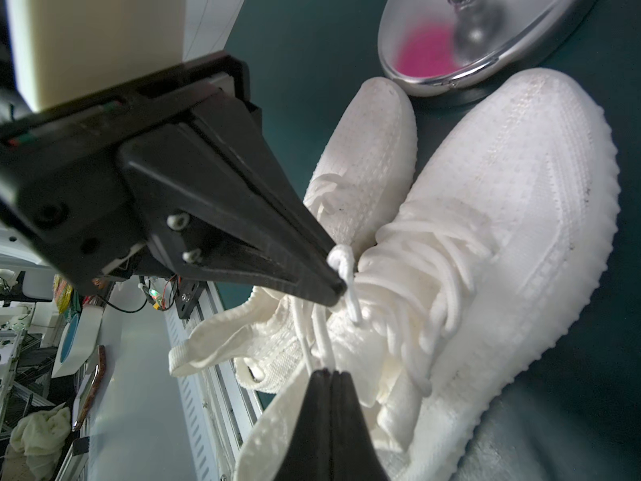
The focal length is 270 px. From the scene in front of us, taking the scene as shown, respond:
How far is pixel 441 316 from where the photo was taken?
0.114 metres

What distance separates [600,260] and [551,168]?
0.043 m

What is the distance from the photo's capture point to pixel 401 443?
0.350 feet

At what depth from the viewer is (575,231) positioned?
0.377 ft

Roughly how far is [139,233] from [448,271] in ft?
0.426

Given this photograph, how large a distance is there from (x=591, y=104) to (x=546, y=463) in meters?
0.161

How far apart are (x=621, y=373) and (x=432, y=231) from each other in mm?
101

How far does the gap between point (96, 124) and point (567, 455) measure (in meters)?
0.229

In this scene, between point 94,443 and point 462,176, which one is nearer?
point 462,176

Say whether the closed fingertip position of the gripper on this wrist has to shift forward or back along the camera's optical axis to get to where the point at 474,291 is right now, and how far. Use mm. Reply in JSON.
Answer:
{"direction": "forward", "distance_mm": 22}

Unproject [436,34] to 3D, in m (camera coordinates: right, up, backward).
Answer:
(0.088, 0.144, -0.199)

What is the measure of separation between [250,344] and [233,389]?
15.4 cm

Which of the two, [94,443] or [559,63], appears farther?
[94,443]

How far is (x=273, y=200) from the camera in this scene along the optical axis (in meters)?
0.096

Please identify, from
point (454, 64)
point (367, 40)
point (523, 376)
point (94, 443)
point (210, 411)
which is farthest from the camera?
point (94, 443)

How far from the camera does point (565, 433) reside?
5.06 inches

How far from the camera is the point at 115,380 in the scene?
21.56 inches

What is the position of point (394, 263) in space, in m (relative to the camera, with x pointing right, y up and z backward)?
(0.036, -0.010, -0.130)

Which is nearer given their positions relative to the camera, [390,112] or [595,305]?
[595,305]

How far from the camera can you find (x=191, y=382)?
1.154 ft

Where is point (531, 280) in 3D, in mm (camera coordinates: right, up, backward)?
(93, -17, -119)

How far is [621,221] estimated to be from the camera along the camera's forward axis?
0.129 m

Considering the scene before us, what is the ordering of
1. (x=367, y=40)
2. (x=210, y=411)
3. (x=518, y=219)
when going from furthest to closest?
(x=210, y=411), (x=367, y=40), (x=518, y=219)

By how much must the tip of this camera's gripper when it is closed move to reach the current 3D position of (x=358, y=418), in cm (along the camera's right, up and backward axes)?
(0.9, 0.5, 2.4)

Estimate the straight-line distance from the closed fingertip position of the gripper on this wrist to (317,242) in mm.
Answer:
49

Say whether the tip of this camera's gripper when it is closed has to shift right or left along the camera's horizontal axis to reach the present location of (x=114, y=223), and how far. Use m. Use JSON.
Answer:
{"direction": "left", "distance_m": 0.076}

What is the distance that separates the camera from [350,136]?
0.213m
